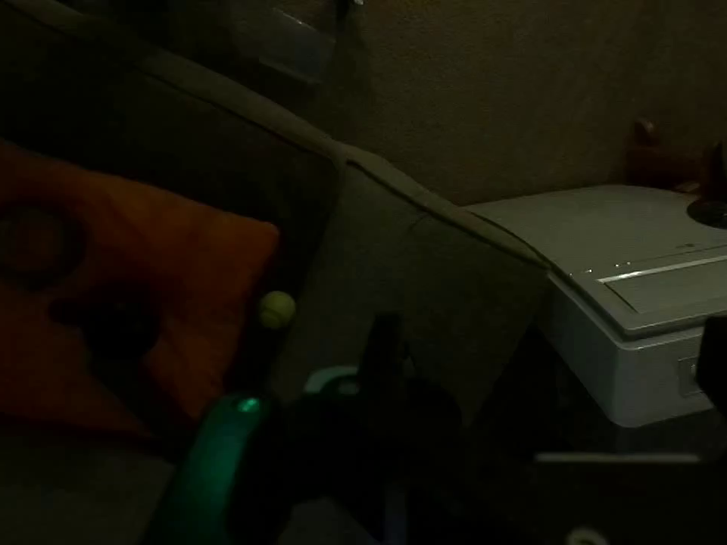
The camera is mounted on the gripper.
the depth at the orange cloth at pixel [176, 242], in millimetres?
775 mm.
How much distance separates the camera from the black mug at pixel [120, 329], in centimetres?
73.6 cm.
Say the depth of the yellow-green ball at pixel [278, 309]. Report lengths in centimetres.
84.8 cm.
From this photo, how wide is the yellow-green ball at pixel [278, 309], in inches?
2.3 in.
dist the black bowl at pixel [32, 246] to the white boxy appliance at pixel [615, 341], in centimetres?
74.1 cm.
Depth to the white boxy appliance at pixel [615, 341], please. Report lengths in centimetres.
64.4 cm.
